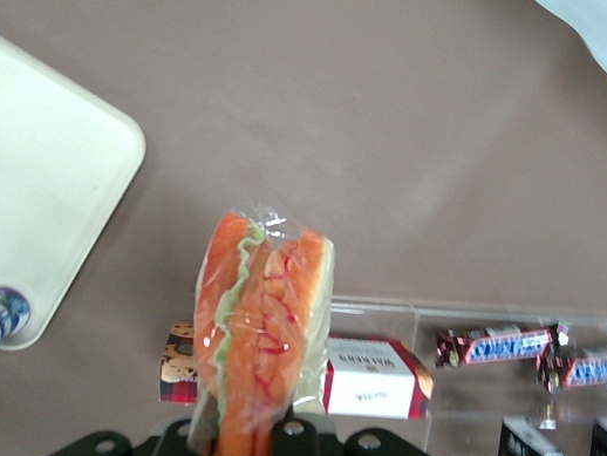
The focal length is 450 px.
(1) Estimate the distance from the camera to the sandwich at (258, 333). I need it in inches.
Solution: That's 5 inches.
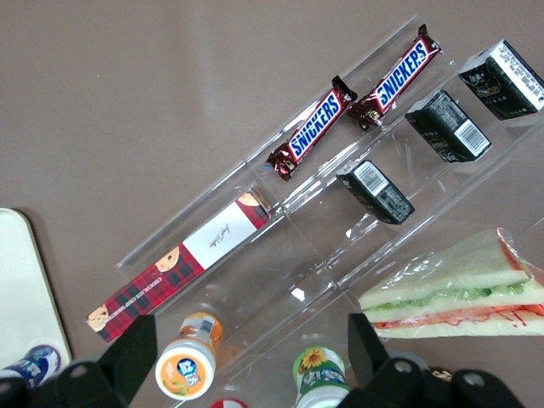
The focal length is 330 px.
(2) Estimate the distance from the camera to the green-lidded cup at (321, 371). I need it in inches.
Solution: That's 11 inches.
